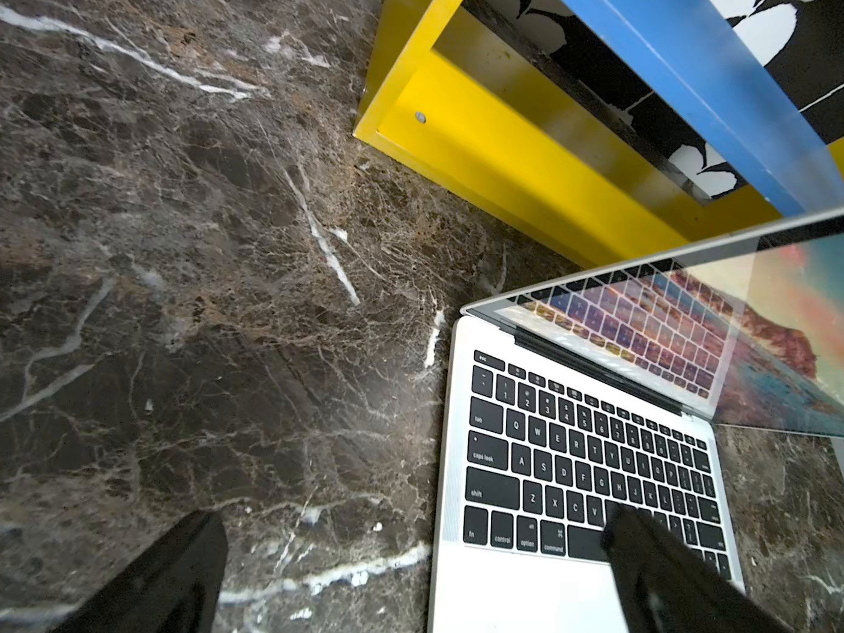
Is the laptop lid positioned to the left or right of the gripper in this frame?

right

Report the distance the laptop lid lies ahead of the fingertips along the gripper's heading. Report lengths in mm. Just the number.

96

